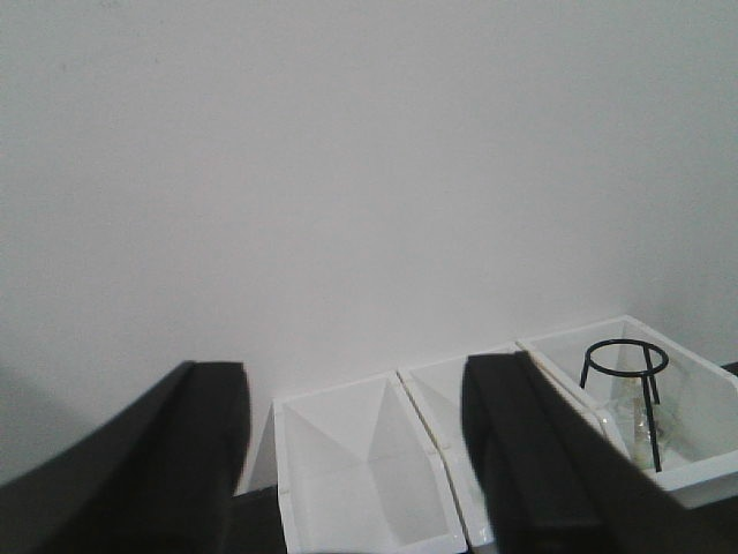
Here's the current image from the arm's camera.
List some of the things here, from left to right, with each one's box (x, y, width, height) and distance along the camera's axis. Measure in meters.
1. white plastic bin: [274, 373, 192, 181]; 0.706 m
2. white plastic bin: [399, 343, 203, 211]; 0.714 m
3. white plastic bin: [518, 316, 220, 191]; 0.623 m
4. black wire ring stand: [580, 338, 89, 134]; 0.588 m

